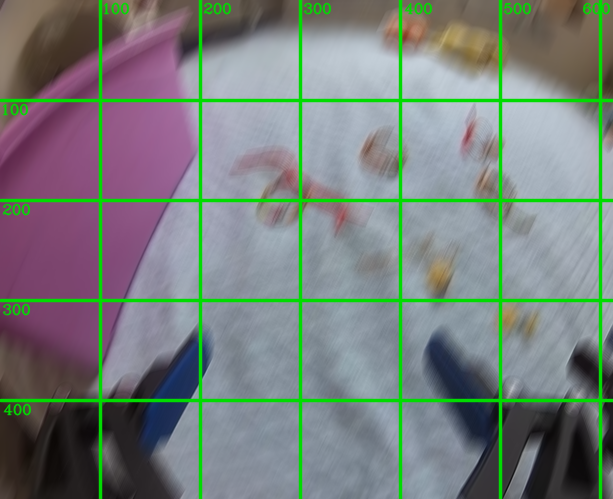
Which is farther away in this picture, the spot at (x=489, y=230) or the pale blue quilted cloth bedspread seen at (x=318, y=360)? spot at (x=489, y=230)
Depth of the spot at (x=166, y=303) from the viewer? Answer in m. 0.202
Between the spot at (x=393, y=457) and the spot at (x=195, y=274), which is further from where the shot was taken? spot at (x=195, y=274)
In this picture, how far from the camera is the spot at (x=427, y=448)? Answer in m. 0.132
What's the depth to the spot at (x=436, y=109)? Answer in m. 0.345
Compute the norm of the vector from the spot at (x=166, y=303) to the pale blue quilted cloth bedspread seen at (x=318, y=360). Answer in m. 0.133
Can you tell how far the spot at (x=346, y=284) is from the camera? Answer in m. 0.204
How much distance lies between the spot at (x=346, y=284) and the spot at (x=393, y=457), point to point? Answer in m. 0.133
